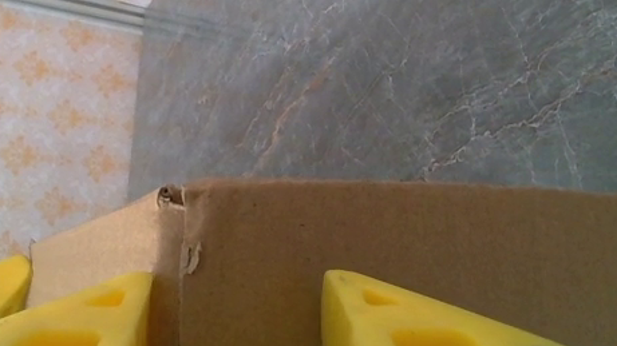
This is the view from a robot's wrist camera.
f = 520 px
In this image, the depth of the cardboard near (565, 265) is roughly 12.1 centimeters.
